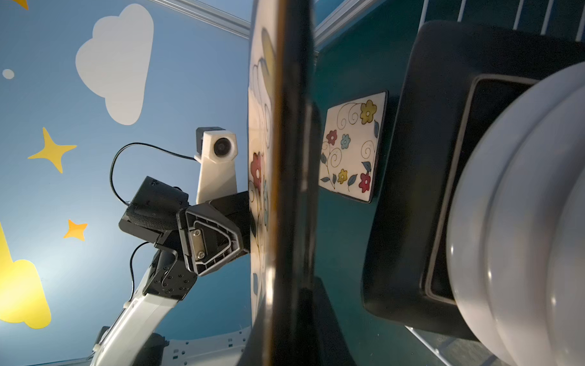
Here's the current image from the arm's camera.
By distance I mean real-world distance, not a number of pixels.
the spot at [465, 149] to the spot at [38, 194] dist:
35.5 inches
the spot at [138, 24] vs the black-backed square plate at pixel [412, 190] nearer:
the black-backed square plate at pixel [412, 190]
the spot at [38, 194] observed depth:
22.4 inches
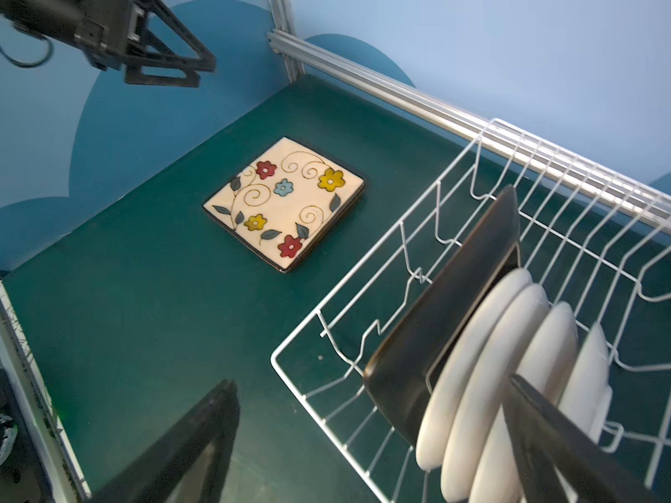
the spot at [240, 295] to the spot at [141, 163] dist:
15.7 inches
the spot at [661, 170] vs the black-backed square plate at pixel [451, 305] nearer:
the black-backed square plate at pixel [451, 305]
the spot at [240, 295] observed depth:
18.0 inches
